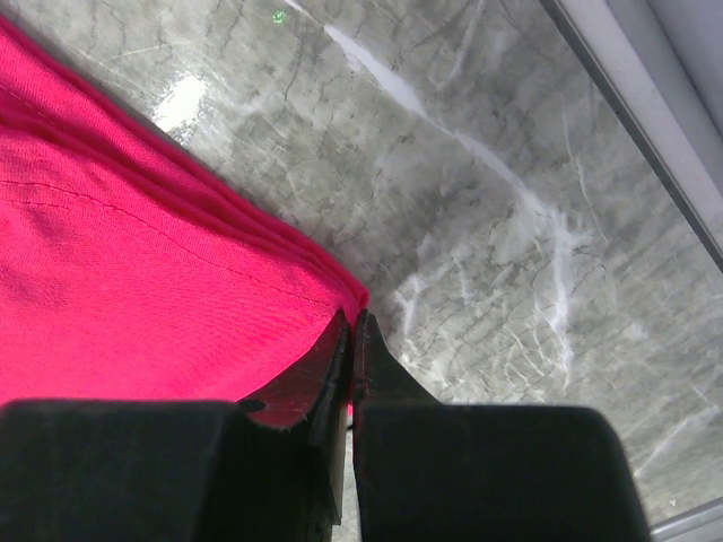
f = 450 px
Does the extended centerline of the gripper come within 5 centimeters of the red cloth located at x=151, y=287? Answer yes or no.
No.
